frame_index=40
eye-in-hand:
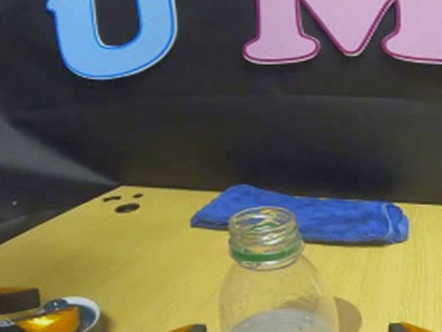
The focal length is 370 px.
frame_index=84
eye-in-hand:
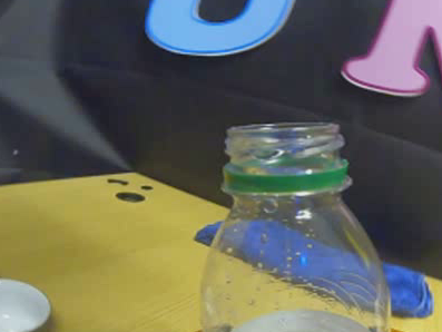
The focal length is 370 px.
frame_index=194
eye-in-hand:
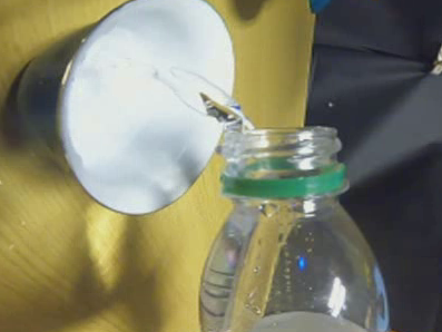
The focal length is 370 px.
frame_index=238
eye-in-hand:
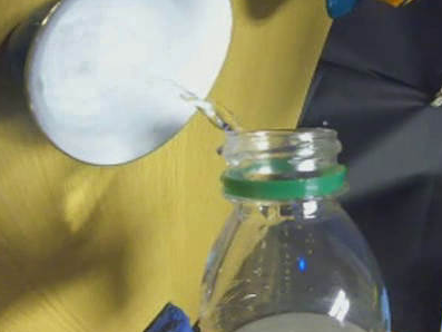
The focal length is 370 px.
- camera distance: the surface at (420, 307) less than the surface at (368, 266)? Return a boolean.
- false
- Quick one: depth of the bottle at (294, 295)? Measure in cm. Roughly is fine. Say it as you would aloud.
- eight centimetres
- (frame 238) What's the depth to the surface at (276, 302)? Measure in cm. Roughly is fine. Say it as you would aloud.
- eight centimetres
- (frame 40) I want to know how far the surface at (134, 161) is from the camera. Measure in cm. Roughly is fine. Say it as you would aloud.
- seventy-nine centimetres
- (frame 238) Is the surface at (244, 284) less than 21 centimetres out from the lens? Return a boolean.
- true
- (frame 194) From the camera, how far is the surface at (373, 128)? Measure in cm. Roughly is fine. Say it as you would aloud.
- fifty-seven centimetres
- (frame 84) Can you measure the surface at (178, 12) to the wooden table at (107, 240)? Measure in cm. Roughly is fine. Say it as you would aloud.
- forty-seven centimetres
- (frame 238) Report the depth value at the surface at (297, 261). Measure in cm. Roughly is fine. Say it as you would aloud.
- eight centimetres
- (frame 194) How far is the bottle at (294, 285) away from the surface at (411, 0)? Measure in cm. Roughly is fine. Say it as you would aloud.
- seventy-three centimetres
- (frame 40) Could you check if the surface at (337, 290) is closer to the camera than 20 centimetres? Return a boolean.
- false
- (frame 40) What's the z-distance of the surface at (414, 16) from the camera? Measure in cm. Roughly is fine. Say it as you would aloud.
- forty-five centimetres
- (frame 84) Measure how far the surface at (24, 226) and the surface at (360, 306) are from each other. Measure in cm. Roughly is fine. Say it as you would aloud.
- fifty-two centimetres
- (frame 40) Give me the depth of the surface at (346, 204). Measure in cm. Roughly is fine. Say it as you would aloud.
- fifty-nine centimetres
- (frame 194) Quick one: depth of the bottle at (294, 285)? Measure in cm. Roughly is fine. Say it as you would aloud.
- eight centimetres
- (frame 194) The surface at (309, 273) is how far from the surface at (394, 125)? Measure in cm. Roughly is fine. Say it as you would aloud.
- fifty-six centimetres
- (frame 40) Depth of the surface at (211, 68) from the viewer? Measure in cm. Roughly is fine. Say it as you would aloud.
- sixty-two centimetres
